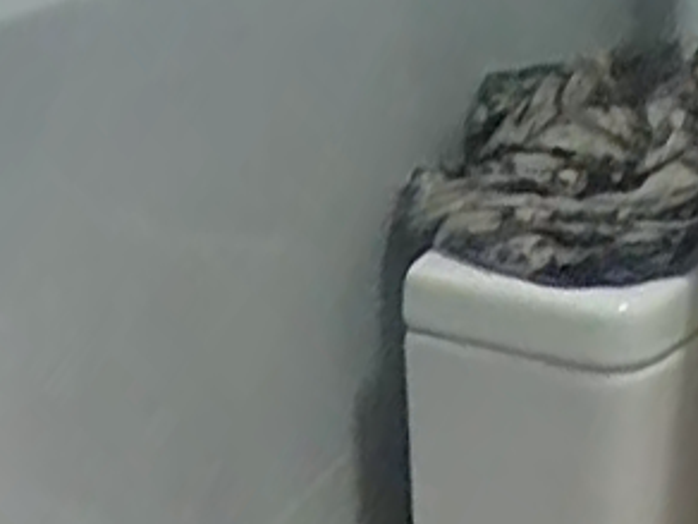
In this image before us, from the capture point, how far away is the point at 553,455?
2.378ft

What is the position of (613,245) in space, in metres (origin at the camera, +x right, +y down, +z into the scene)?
(0.134, -0.008, 0.675)

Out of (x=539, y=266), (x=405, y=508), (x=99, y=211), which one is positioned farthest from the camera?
(x=99, y=211)

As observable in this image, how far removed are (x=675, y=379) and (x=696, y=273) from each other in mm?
55

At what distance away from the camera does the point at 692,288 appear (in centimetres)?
66.9

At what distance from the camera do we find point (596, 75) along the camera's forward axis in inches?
29.96

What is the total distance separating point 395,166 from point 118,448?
27.1 cm

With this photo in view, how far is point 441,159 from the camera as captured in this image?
0.844m

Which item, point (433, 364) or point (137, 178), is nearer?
point (433, 364)

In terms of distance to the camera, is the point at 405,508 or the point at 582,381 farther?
the point at 405,508

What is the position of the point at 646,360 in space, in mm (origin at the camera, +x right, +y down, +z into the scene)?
(151, 50, 677)

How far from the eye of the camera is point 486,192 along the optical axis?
2.365 ft

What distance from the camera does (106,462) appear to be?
933 millimetres

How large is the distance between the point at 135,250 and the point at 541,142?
0.277 m

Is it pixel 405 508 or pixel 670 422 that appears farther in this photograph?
pixel 405 508

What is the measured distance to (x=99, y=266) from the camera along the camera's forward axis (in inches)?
35.40

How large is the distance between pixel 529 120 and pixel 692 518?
245mm

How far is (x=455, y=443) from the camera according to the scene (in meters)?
0.746

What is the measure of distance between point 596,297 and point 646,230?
0.042 metres

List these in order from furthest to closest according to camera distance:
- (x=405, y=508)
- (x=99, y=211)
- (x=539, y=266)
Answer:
(x=99, y=211)
(x=405, y=508)
(x=539, y=266)

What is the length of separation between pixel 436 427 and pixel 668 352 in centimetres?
14.4

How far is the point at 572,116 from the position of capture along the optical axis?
2.518 ft

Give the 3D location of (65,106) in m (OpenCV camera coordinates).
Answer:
(-0.180, -0.099, 0.860)
